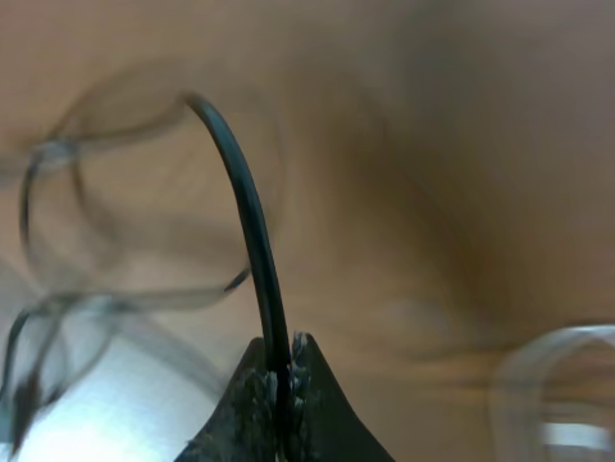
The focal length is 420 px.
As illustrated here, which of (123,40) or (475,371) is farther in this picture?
(475,371)

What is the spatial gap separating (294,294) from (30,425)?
179 mm

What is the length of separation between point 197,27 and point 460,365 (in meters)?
0.29

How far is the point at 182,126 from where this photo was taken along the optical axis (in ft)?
0.89

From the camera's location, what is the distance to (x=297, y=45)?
0.963 feet

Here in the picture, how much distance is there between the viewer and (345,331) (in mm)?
278

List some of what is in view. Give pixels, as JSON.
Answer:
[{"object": "black cable", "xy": [251, 231]}]

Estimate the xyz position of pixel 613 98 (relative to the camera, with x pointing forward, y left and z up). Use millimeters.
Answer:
(339, -234, 102)

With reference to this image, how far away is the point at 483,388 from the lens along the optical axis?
29.2 cm

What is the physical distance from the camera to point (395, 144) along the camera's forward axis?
0.984ft

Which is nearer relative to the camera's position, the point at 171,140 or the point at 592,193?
the point at 171,140

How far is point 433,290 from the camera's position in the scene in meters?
0.29

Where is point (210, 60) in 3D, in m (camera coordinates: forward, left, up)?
(0.280, 0.067, 0.117)

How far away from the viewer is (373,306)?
0.931 ft

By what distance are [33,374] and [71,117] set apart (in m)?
0.16

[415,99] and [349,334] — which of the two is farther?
[415,99]

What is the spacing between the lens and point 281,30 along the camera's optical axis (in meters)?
0.29

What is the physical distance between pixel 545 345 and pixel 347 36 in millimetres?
259
